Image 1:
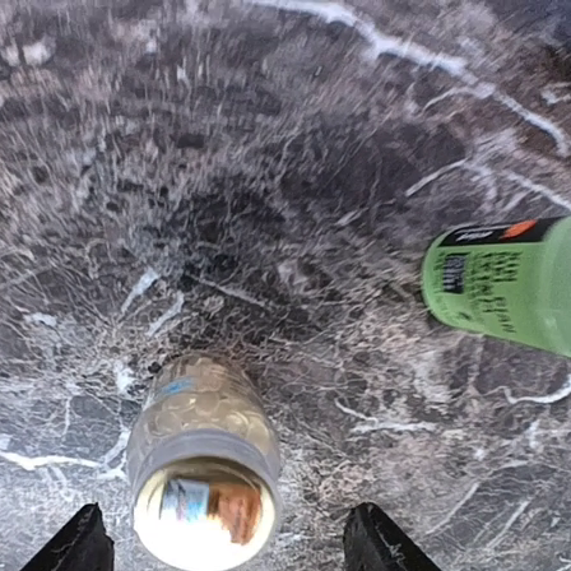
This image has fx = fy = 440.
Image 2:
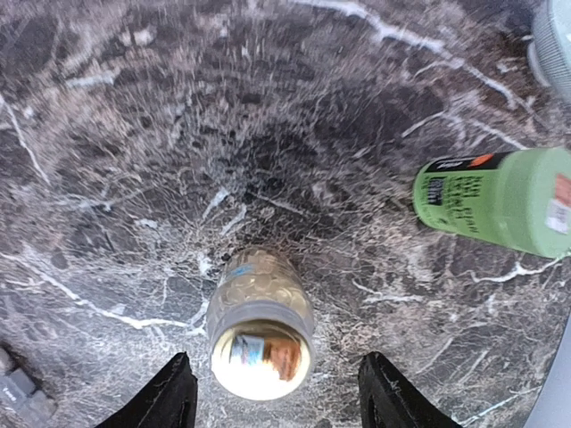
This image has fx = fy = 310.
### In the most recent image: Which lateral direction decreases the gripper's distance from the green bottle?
right

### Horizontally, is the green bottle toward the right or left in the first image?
right

